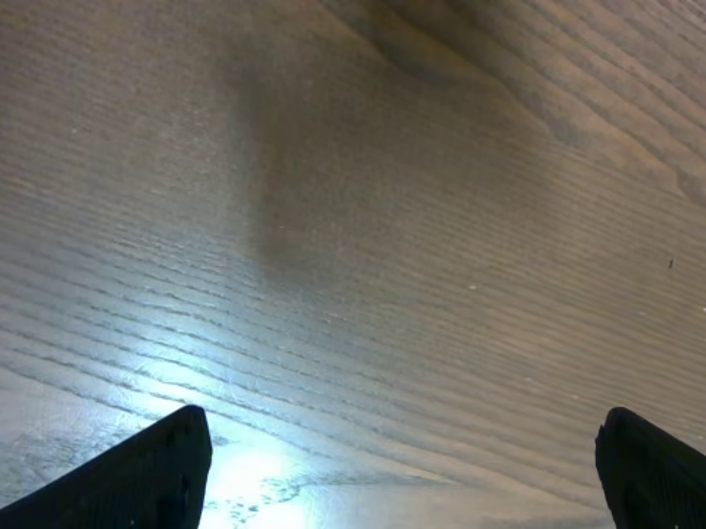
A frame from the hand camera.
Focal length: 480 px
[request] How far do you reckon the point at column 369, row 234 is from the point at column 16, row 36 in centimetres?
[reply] approx. 15.3 cm
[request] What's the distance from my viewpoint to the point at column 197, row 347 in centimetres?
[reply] approx. 21.1 cm
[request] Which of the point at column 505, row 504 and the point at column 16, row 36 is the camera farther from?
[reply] the point at column 505, row 504
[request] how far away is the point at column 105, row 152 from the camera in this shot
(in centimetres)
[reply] approx. 19.9 cm
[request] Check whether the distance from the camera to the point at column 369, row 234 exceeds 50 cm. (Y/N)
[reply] N
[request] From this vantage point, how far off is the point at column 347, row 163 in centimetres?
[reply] approx. 21.3 cm
